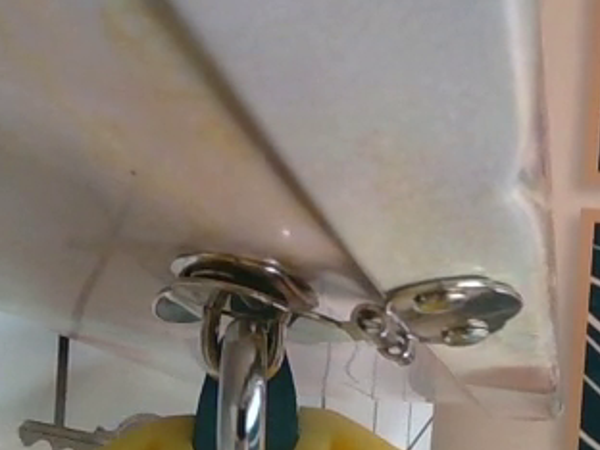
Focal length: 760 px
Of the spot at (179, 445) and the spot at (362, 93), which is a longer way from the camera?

Looking at the spot at (179, 445) and the spot at (362, 93), the one further back is the spot at (179, 445).

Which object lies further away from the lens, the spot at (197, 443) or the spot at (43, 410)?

Between the spot at (197, 443) and the spot at (43, 410), the one lying at greater depth is the spot at (43, 410).

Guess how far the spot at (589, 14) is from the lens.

Seen from the camera, the spot at (589, 14) lies at a depth of 0.645 meters.

